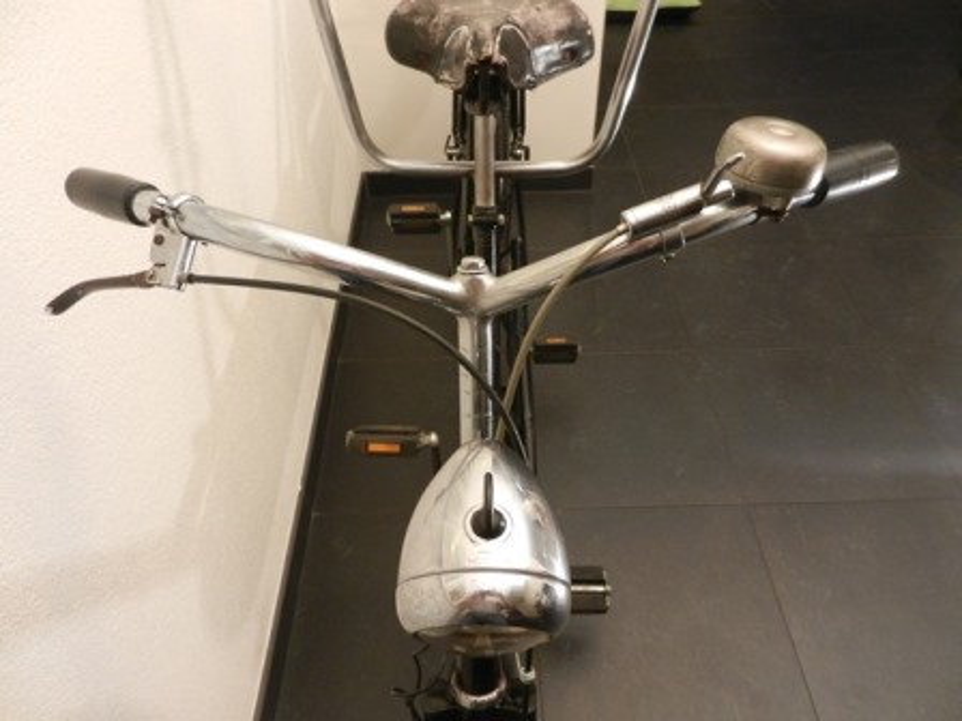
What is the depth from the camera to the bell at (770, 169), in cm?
43.2
